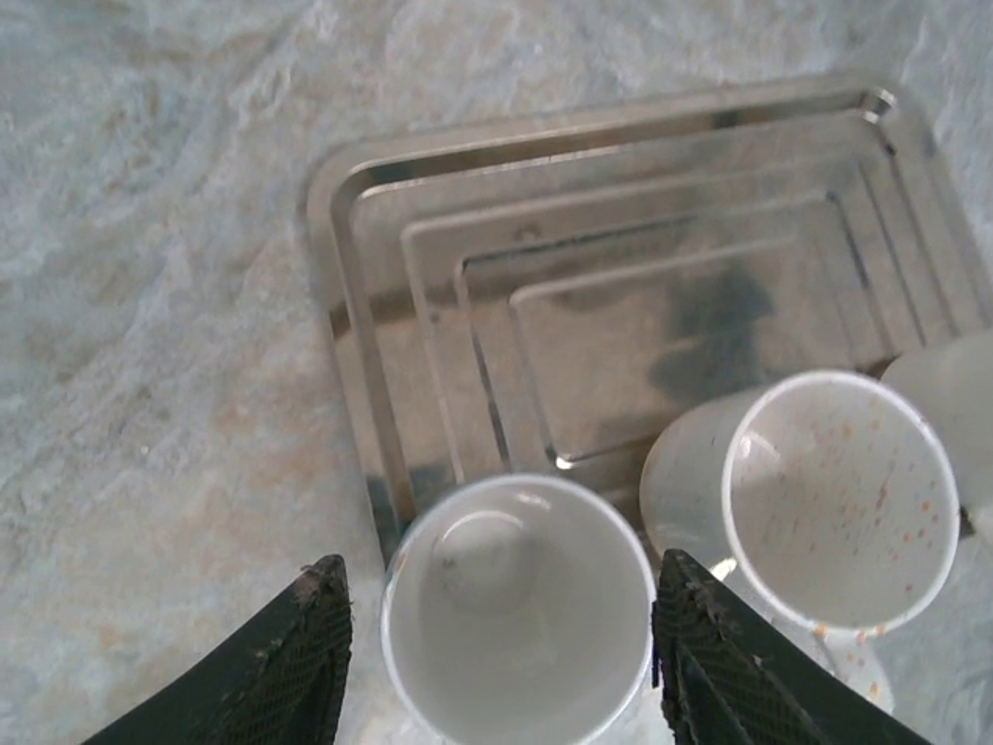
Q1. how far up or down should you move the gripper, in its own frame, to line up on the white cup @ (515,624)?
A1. down 141mm

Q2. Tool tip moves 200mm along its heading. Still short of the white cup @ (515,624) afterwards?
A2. no

